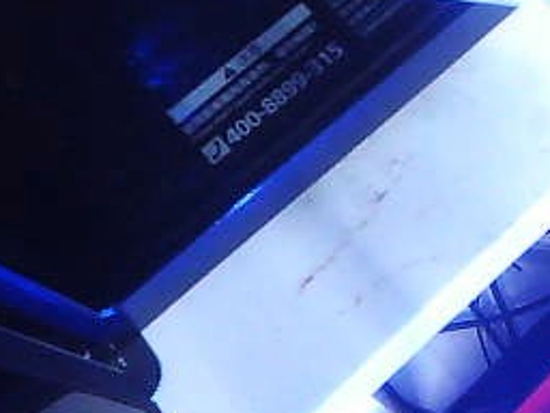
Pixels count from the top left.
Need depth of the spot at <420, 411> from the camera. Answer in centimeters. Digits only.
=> 79.6
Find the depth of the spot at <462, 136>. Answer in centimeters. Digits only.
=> 37.9
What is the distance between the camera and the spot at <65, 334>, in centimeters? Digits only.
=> 29.7
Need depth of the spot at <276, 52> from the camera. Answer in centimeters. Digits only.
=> 34.0
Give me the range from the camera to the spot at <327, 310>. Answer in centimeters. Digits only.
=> 37.5
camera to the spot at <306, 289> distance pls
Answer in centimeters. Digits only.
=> 37.8
